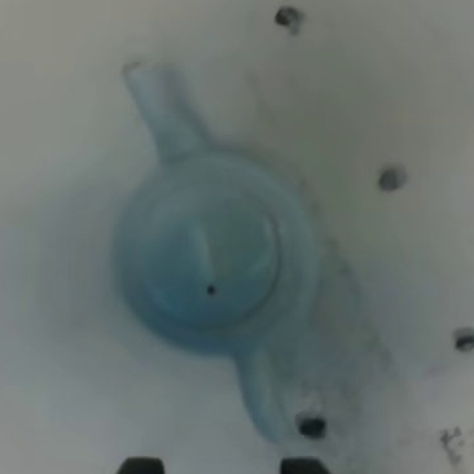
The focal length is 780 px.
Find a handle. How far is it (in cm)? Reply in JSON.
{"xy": [176, 134], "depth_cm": 31.5}
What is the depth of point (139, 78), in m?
0.316
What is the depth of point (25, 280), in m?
0.327
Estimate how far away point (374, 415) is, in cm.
31.0
